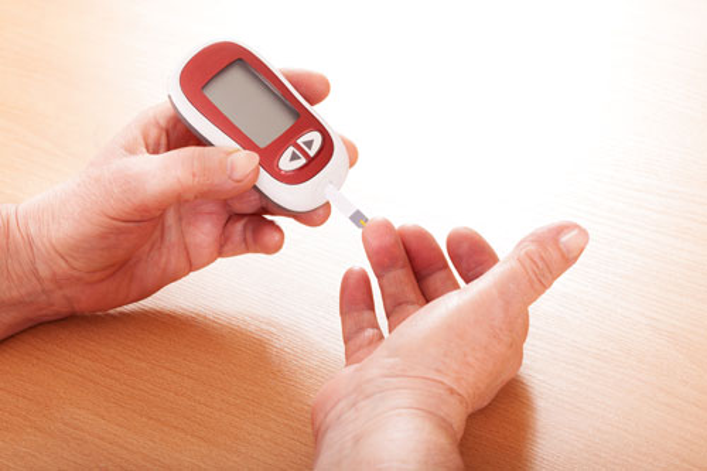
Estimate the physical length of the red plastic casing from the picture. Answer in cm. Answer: 7.6
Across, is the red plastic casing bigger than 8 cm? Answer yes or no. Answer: no
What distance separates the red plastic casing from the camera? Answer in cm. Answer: 46.3
